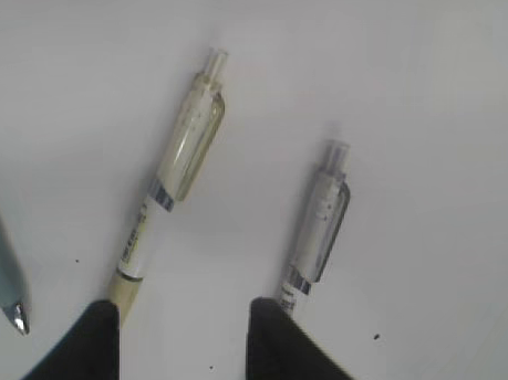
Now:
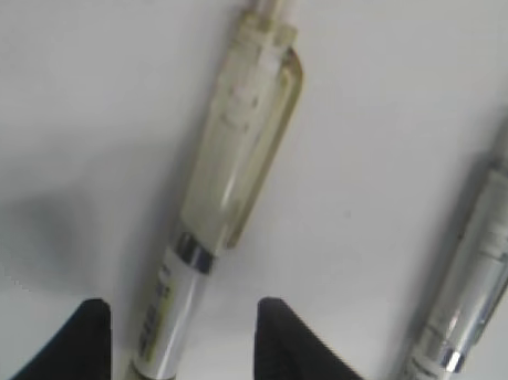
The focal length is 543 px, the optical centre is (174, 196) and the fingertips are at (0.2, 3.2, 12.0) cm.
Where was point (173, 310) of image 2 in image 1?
[147, 230]
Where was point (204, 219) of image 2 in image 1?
[169, 178]
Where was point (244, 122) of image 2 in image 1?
[193, 125]
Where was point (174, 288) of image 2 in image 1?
[148, 217]
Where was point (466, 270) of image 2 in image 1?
[309, 228]
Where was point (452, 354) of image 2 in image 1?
[302, 280]
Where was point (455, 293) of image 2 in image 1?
[303, 243]
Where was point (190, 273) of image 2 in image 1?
[159, 209]
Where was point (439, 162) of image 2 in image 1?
[294, 166]
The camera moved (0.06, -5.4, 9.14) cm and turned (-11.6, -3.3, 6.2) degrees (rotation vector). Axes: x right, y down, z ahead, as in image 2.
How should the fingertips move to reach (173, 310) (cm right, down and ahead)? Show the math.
Same point in image 1: (147, 230)
Lens distortion: small
With the camera's turn undone = (147, 230) rotated by (11.6, 3.3, -6.2) degrees = (176, 121)
Parallax in y = 121 − 310 = -189 px
Pixels from centre = 121 − 196 = -75 px
Depth = (focal length × move down − pixels from centre × move ahead) ÷ parallax = (543 × (-5.4) − (-75) × 9.14) ÷ (-189) = (-2932.2 − (-685.5)) ÷ (-189) = -2246.7 ÷ (-189) = 11.9 cm
Right of the camera = (x − centre x) × depth ÷ focal length = (173 − 174) × 11.9 ÷ 543 = 0.0 cm
Down from the camera = (y − centre y) × depth ÷ focal length = (310 − 196) × 11.9 ÷ 543 = 2.5 cm
Offset = (right, down, depth) − fingertips = (0.0, 2.5, 11.9) − (0.2, 3.2, 12.0) = (-0.2, -0.7, -0.1) cm
Between the fingers? yes
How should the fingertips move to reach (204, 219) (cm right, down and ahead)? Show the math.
Same point in image 1: (169, 178)
Lens distortion: small
With the camera's turn undone = (169, 178) rotated by (11.6, 3.3, -6.2) degrees = (193, 65)
Parallax in y = 65 − 219 = -154 px
Pixels from centre = 65 − 196 = -131 px
Depth = (focal length × move down − pixels from centre × move ahead) ÷ parallax = (543 × (-5.4) − (-131) × 9.14) ÷ (-154) = (-2932.2 − (-1197.34)) ÷ (-154) = -1734.86 ÷ (-154) = 11.3 cm
Right of the camera = (x − centre x) × depth ÷ focal length = (204 − 174) × 11.3 ÷ 543 = 0.6 cm
Down from the camera = (y − centre y) × depth ÷ focal length = (219 − 196) × 11.3 ÷ 543 = 0.5 cm
Offset = (right, down, depth) − fingertips = (0.6, 0.5, 11.3) − (0.2, 3.2, 12.0) = (0.4, -2.7, -0.7) cm
Between the fingers? no
